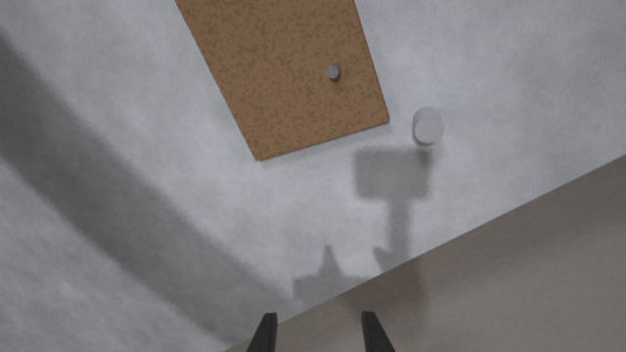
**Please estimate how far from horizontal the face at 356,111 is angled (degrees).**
approximately 0°

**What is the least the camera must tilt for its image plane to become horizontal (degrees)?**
approximately 31°

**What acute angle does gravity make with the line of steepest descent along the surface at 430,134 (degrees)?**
approximately 90°

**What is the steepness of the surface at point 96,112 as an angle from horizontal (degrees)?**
approximately 0°

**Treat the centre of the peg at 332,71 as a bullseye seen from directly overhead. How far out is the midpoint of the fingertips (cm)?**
approximately 7.4 centimetres

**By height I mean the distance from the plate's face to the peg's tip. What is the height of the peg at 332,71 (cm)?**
approximately 0.9 centimetres

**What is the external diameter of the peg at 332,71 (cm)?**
approximately 0.7 centimetres

